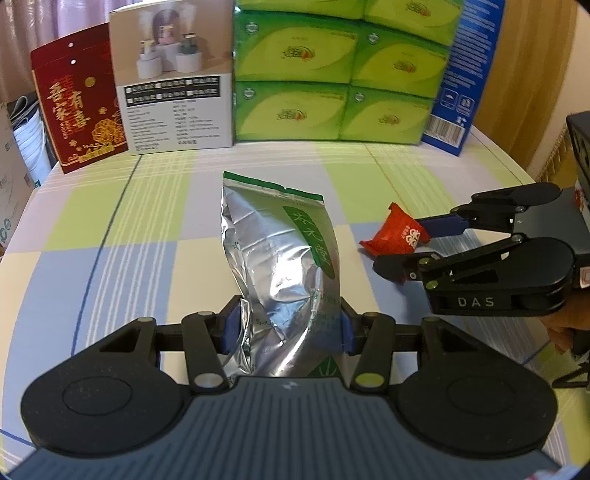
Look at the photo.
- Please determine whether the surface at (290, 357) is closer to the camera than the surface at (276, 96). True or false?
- true
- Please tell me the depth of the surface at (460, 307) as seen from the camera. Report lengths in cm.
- 11.9 cm
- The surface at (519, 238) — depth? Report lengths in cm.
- 11.9 cm
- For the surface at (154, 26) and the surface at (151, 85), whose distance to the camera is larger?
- the surface at (151, 85)
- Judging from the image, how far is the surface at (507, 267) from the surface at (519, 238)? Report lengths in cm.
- 3.0 cm
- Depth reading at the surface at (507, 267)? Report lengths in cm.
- 10.7 cm
